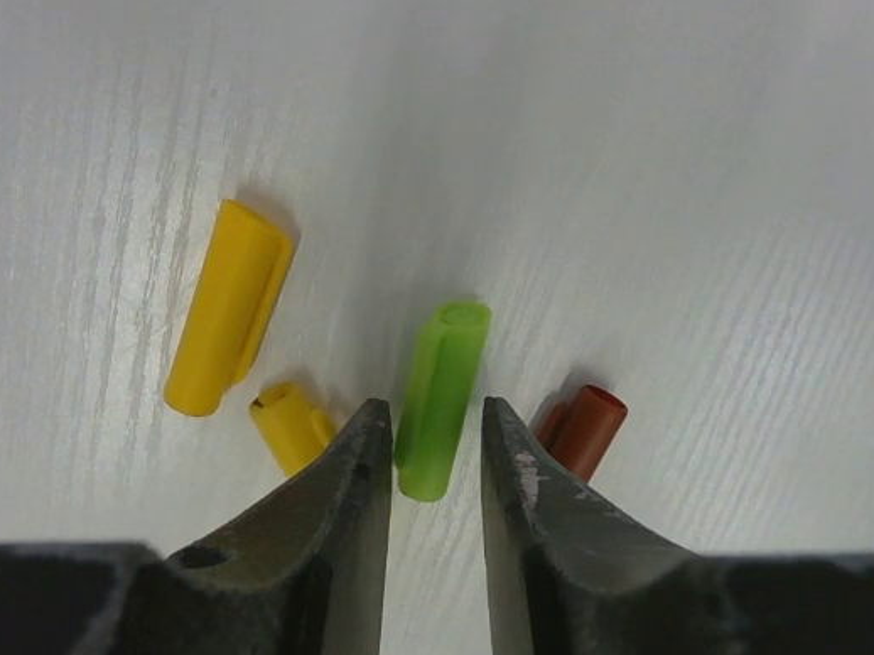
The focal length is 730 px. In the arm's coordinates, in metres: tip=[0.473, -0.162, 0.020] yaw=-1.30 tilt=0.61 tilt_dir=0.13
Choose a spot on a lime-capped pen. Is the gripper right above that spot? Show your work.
Lime-capped pen: at (456, 330)
Where the gripper would land: (435, 414)
Error right in the image ≈ 0.004 m
Error up in the image ≈ 0.019 m
Image right, in the arm's axes = (cos(yaw), sin(yaw)) = (cos(-1.30), sin(-1.30)) = (0.267, -0.964)
Image up, in the arm's axes = (-sin(yaw), cos(yaw)) = (0.964, 0.267)
Move = error right · image right + error up · image up = 0.004 · (0.267, -0.964) + 0.019 · (0.964, 0.267) = (0.019, 0.001) m
Target = tip + move = (0.473, -0.162) + (0.019, 0.001) = (0.492, -0.161) m
Length of the move = √(0.019² + 0.001²) = 0.019 m
Lined up (within 0.02 m)? 0.019 < 0.02, so yes
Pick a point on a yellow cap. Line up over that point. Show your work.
Yellow cap: at (252, 249)
Where the gripper would land: (435, 414)
Error right in the image ≈ -0.034 m
Error up in the image ≈ 0.035 m
Image right, in the arm's axes = (cos(yaw), sin(yaw)) = (cos(-1.30), sin(-1.30)) = (0.267, -0.964)
Image up, in the arm's axes = (-sin(yaw), cos(yaw)) = (0.964, 0.267)
Move = error right · image right + error up · image up = -0.034 · (0.267, -0.964) + 0.035 · (0.964, 0.267) = (0.025, 0.042) m
Target = tip + move = (0.473, -0.162) + (0.025, 0.042) = (0.498, -0.120) m
Length of the move = √(0.025² + 0.042²) = 0.049 m
Lined up before the move (within 0.02 m)? 0.049 ≥ 0.02, so no
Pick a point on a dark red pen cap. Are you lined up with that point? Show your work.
Dark red pen cap: at (579, 426)
Where the gripper would land: (435, 414)
Error right in the image ≈ 0.030 m
Error up in the image ≈ -0.004 m
Image right, in the arm's axes = (cos(yaw), sin(yaw)) = (cos(-1.30), sin(-1.30)) = (0.267, -0.964)
Image up, in the arm's axes = (-sin(yaw), cos(yaw)) = (0.964, 0.267)
Move = error right · image right + error up · image up = 0.030 · (0.267, -0.964) + (-0.004) · (0.964, 0.267) = (0.004, -0.030) m
Target = tip + move = (0.473, -0.162) + (0.004, -0.030) = (0.477, -0.192) m
Length of the move = √(0.004² + (-0.030)²) = 0.030 m
Lined up (within 0.02 m)? 0.030 ≥ 0.02, so no
